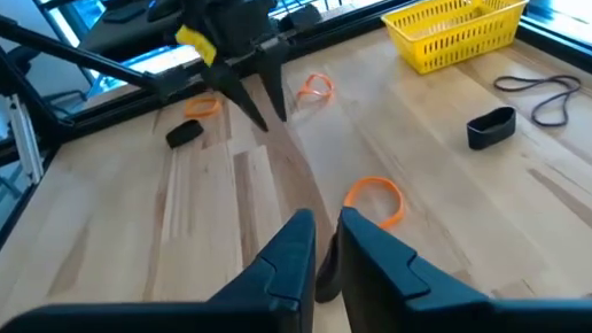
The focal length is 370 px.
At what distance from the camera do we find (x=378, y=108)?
1.520 ft

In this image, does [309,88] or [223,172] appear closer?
[223,172]

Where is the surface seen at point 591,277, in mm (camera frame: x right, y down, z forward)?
(196, 74, 248)

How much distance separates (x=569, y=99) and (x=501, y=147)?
0.099 m

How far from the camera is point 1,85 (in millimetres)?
573

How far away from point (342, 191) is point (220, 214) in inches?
5.19

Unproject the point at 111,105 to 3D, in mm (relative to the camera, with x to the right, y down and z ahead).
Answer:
(-342, -114, 684)

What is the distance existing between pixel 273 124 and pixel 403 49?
0.207 m

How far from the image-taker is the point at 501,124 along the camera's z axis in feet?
1.206

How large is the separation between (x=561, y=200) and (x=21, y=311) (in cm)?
50.9

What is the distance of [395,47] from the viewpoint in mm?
574

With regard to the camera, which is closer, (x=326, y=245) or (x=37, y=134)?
(x=326, y=245)

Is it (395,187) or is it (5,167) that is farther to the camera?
(5,167)

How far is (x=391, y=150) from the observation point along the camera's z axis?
39.7 cm

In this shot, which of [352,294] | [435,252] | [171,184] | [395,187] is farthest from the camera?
[171,184]

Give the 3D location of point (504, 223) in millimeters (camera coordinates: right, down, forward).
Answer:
(165, 45, 295)

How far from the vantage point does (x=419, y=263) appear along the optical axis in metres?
0.071

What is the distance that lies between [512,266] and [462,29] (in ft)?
1.000

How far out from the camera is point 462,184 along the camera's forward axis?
0.337 meters

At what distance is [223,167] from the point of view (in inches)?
18.28

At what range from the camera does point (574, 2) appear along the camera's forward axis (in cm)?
220.8

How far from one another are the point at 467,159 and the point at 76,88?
12.162 ft

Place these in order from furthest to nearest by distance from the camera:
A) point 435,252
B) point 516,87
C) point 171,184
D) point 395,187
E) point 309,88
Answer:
point 309,88, point 171,184, point 516,87, point 395,187, point 435,252
